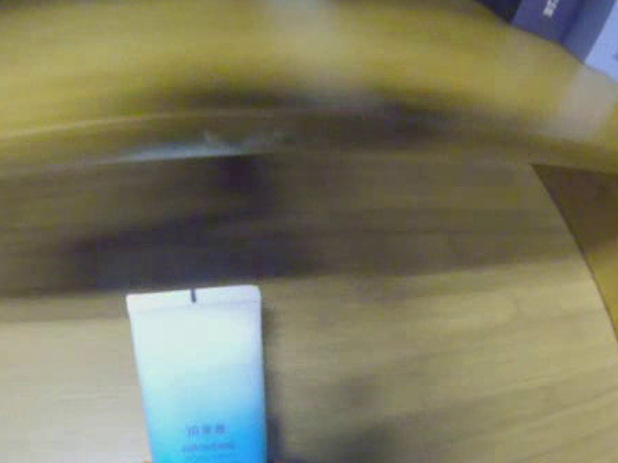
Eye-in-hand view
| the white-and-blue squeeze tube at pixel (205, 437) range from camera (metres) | 0.111 |
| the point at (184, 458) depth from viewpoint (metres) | 0.108 |
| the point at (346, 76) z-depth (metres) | 0.126 |
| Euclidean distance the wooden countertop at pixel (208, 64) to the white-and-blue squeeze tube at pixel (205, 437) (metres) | 0.122 |
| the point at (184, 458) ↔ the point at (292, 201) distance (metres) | 0.171 |
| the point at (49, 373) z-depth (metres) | 0.163 |
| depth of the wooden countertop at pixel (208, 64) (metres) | 0.120 |
